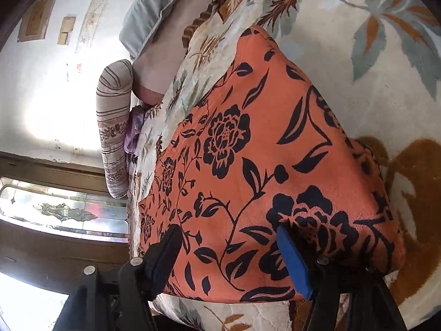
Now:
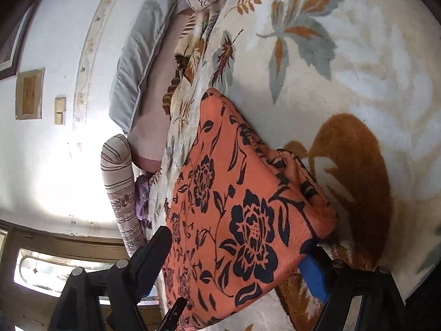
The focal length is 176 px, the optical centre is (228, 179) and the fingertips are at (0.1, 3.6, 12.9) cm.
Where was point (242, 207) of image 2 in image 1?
[294, 201]
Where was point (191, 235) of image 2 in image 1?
[188, 193]
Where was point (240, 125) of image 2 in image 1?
[311, 87]
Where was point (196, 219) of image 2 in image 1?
[201, 178]
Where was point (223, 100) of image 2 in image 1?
[270, 45]
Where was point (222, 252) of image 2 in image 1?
[244, 237]
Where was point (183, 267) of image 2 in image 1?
[168, 224]
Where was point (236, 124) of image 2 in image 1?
[302, 81]
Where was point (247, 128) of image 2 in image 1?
[320, 95]
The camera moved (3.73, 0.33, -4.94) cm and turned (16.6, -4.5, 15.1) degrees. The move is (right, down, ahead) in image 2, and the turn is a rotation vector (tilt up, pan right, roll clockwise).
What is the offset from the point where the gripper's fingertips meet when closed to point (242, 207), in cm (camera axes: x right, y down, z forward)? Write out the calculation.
In image 1: (294, 201)
Lens distortion: small
With the camera's turn undone = (294, 201) rotated by (-16.6, 4.5, -15.1) degrees = (326, 235)
Shift in x = 326 - 242 = 84 px
Pixels from centre = 326 - 228 = 98 px
Depth = (focal length * move right - pixels from centre * move ahead) / shift = (176 * 3.73 - 98 * (-4.94)) / 84 = (656.48 - (-484.12)) / 84 = 1140.6 / 84 = 13.6 cm
Right of the camera = (x - centre x) * depth / focal length = (242 - 228) * 13.6 / 176 = 1.1 cm
Down from the camera = (y - centre y) * depth / focal length = (207 - 179) * 13.6 / 176 = 2.2 cm
From the fingertips = (right, down, depth) - fingertips = (1.1, 2.2, 13.6) - (0.1, 3.6, 12.9) = (1.0, -1.4, 0.7) cm
If I closed now, would that point be between the fingertips? maybe
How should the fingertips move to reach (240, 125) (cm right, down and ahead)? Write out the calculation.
In image 1: (311, 87)
Lens distortion: too large to triangulate
Depth ~ 16.1 cm
Right of the camera ~ 1.2 cm
Down from the camera ~ -5.1 cm
From the fingertips = (right, down, depth) - fingertips = (1.2, -5.1, 16.1) - (0.1, 3.6, 12.9) = (1.1, -8.7, 3.2) cm
If I closed now, would that point be between the fingertips? no
